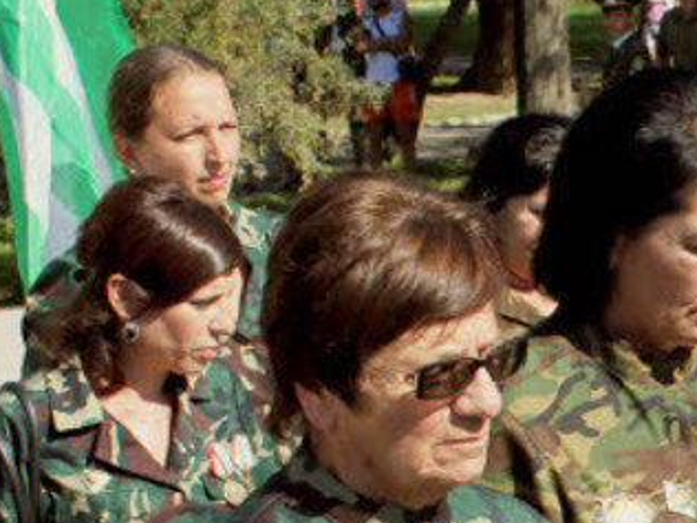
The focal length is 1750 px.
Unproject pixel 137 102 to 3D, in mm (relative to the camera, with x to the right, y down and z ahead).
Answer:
(-495, -373, 4098)

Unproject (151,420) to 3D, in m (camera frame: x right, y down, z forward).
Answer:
(-0.38, 0.30, 3.36)

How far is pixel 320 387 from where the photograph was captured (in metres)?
2.02

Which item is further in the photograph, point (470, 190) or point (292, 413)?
point (470, 190)

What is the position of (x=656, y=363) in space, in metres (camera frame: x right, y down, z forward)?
(0.47, 0.16, 2.68)

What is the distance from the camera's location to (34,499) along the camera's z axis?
3.15 m

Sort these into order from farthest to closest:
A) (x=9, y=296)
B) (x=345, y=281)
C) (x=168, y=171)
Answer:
1. (x=9, y=296)
2. (x=168, y=171)
3. (x=345, y=281)

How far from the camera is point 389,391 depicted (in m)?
1.98

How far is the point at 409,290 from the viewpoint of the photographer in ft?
6.49

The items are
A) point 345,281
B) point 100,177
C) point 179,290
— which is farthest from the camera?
point 100,177

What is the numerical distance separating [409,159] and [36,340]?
1143 cm

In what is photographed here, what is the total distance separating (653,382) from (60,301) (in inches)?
51.5

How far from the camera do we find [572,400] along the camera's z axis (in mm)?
2583

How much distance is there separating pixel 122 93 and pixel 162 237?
3.02 feet

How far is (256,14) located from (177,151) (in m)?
8.16

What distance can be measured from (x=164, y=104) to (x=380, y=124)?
1051 cm

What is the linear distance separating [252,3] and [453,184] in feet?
10.5

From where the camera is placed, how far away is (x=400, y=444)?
6.52 ft

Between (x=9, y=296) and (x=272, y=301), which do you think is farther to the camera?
(x=9, y=296)

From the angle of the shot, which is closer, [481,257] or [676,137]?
[481,257]

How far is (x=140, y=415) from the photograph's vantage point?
3.35m

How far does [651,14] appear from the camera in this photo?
14707 millimetres

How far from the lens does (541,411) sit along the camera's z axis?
254cm
